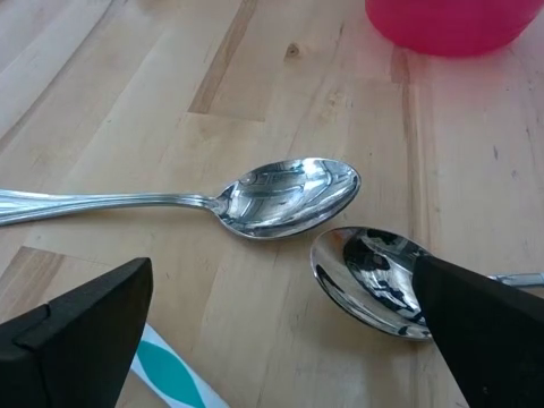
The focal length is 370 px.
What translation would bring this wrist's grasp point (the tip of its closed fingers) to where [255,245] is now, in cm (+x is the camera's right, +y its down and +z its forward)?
(-1.1, -0.2, 4.8)

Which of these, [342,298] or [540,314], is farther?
[342,298]

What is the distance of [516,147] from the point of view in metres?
0.191

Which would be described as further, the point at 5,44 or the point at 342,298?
the point at 5,44

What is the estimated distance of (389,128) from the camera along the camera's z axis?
0.651 ft

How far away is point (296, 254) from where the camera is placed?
155 millimetres

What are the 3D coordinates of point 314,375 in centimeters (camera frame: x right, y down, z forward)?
(1.5, 6.0, 12.9)

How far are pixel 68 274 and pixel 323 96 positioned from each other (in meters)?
0.160

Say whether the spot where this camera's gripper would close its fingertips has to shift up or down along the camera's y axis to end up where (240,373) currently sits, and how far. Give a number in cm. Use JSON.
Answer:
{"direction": "down", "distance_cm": 4.0}

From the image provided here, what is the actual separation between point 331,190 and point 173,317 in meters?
0.079

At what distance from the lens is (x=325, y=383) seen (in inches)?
5.01

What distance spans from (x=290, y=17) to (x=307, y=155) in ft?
0.426

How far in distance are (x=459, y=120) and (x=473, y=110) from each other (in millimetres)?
12

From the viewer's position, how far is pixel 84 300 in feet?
0.243

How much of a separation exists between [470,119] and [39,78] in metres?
0.257

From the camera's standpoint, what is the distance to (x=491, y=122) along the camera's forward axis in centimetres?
20.1

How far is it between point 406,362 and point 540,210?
0.097 m

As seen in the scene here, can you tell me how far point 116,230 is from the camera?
16.1 cm

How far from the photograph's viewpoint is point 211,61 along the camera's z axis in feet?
0.759

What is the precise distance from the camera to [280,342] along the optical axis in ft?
0.442

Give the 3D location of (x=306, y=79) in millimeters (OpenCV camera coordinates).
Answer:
(20, -74, 221)

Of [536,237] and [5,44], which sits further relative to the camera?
[5,44]

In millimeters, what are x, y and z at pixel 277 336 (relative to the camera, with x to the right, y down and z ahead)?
(2, 49, 136)

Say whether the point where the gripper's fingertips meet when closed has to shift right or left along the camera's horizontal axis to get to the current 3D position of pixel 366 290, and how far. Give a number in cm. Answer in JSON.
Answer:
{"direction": "right", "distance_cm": 2.9}

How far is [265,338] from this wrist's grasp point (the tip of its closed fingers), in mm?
40

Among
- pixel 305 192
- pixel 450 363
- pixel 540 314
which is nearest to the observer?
pixel 540 314

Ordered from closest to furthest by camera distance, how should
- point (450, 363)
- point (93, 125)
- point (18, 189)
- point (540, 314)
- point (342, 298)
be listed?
1. point (540, 314)
2. point (450, 363)
3. point (342, 298)
4. point (18, 189)
5. point (93, 125)
